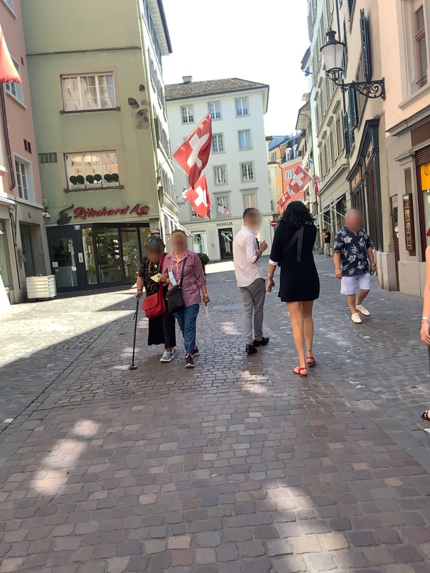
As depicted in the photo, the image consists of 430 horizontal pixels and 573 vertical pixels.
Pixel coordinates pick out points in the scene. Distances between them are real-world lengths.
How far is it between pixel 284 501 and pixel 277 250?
2.72 meters

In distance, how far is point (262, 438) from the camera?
3197mm

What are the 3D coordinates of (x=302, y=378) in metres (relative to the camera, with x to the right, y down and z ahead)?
(0.82, 0.88, 4.50)

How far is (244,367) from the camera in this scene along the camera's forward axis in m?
4.97

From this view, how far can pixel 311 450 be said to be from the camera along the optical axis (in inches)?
118

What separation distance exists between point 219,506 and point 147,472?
60 centimetres

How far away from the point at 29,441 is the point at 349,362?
3086mm

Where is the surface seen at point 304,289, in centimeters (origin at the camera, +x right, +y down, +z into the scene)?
(86, 4, 462)

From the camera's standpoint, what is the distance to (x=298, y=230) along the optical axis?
4.60 meters

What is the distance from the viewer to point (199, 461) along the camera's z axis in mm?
2926

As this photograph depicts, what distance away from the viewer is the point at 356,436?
315 cm

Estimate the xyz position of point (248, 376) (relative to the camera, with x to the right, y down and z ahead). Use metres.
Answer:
(0.32, 0.89, 4.66)

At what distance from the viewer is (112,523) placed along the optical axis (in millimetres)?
2338

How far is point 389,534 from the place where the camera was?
2.11 meters

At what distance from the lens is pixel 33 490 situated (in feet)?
9.07

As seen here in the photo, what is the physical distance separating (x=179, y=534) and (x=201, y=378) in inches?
99.0

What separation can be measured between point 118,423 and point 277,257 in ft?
7.11
